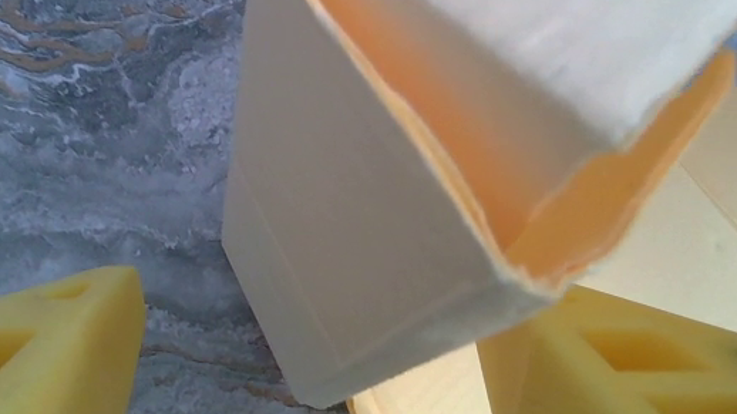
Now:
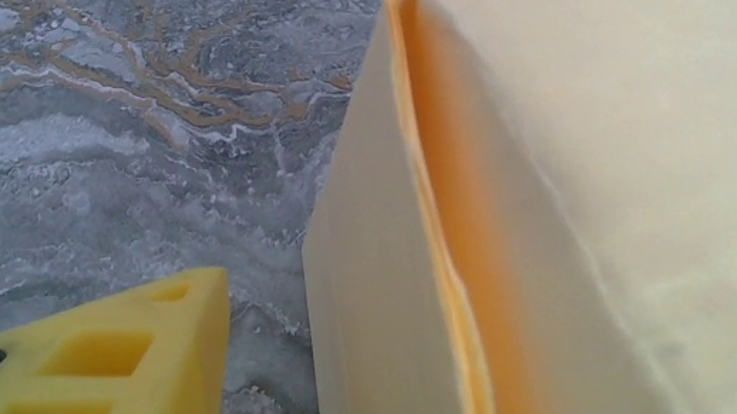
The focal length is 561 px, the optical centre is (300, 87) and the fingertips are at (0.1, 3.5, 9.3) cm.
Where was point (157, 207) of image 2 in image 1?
[5, 158]
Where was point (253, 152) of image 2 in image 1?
[100, 89]
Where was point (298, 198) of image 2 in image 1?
[154, 124]
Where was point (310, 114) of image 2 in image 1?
[151, 45]
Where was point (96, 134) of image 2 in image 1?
out of view
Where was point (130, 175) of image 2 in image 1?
out of view
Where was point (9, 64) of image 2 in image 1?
out of view
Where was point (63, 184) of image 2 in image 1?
out of view
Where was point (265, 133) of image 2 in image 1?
[108, 68]
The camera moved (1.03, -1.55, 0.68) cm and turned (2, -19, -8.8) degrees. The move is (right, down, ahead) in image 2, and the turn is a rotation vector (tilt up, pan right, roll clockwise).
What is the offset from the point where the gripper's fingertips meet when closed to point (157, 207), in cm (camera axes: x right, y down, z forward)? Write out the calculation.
Same point in image 1: (5, 158)
Lens distortion: small
With the camera's turn undone = (5, 158) rotated by (-2, 19, 8.8) degrees = (205, 141)
Shift in y = 141 − 207 = -66 px
Pixels from centre = 141 − 87 = 54 px
Depth = (focal length × move down − pixels from centre × move ahead) ÷ shift = (561 × (-1.55) − 54 × 0.68) ÷ (-66) = (-869.55 − 36.72) ÷ (-66) = -906.27 ÷ (-66) = 13.7 cm
Right of the camera = (x − centre x) × depth ÷ focal length = (157 − 300) × 13.7 ÷ 561 = -3.5 cm
Down from the camera = (y − centre y) × depth ÷ focal length = (207 − 87) × 13.7 ÷ 561 = 2.9 cm
Offset = (right, down, depth) − fingertips = (-3.5, 2.9, 13.7) − (0.1, 3.5, 9.3) = (-3.6, -0.6, 4.4) cm
Between the fingers? no
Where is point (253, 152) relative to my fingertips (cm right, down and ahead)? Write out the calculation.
Same point in image 1: (100, 89)
Lens distortion: small
With the camera's turn undone = (100, 89) rotated by (-2, 19, 8.8) degrees = (294, 93)
Shift in y = 93 − 152 = -59 px
Pixels from centre = 93 − 87 = 6 px
Depth = (focal length × move down − pixels from centre × move ahead) ÷ shift = (561 × (-1.55) − 6 × 0.68) ÷ (-59) = (-869.55 − 4.08) ÷ (-59) = -873.63 ÷ (-59) = 14.8 cm
Right of the camera = (x − centre x) × depth ÷ focal length = (253 − 300) × 14.8 ÷ 561 = -1.2 cm
Down from the camera = (y − centre y) × depth ÷ focal length = (152 − 87) × 14.8 ÷ 561 = 1.7 cm
Offset = (right, down, depth) − fingertips = (-1.2, 1.7, 14.8) − (0.1, 3.5, 9.3) = (-1.3, -1.8, 5.5) cm
Between the fingers? no
